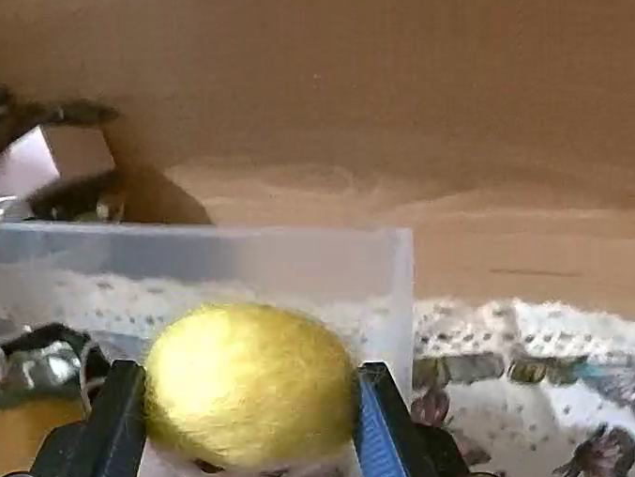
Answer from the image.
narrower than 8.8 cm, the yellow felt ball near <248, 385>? Yes.
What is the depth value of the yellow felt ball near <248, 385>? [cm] 10.4 cm.
